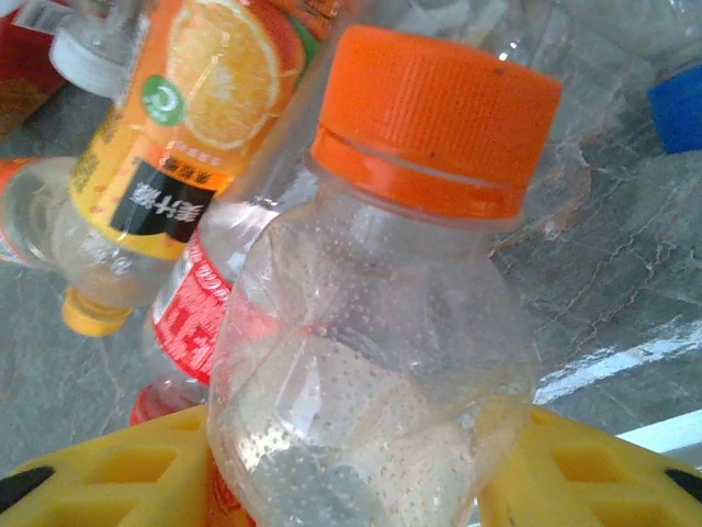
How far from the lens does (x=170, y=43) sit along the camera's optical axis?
128 mm

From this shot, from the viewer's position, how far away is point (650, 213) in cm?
13.2

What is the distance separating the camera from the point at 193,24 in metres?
0.123

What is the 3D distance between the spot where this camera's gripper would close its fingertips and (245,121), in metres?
0.101

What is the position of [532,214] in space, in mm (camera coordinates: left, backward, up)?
(-61, -147, 16)

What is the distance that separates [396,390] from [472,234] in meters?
0.028

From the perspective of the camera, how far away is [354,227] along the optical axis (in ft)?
0.229

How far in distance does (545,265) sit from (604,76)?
62mm

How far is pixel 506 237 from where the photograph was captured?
0.153 metres

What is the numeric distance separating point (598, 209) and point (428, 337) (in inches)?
4.06

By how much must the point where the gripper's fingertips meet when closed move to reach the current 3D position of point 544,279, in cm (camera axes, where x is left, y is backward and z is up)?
(-6.6, -5.6, 2.8)

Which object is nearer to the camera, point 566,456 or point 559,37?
point 566,456

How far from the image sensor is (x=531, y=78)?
0.061m

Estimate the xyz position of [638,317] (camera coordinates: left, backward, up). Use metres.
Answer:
(-0.093, -0.139, -0.019)

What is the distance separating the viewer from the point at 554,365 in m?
0.154

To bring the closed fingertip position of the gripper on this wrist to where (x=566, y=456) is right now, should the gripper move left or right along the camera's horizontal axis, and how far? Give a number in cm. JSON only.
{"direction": "right", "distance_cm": 3.2}

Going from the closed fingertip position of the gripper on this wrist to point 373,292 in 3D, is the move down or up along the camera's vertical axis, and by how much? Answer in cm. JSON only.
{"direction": "up", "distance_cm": 3.0}

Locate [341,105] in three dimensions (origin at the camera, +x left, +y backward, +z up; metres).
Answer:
(0.002, -0.067, 0.024)

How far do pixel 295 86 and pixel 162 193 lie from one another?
0.061 metres

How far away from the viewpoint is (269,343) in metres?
0.067

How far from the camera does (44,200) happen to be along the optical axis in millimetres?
197

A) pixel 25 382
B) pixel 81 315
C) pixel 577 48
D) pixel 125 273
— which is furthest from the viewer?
pixel 25 382

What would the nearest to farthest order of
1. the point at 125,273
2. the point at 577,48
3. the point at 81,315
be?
the point at 577,48
the point at 125,273
the point at 81,315

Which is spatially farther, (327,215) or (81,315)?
(81,315)

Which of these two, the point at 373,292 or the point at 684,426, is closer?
the point at 373,292

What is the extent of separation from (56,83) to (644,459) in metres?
0.290
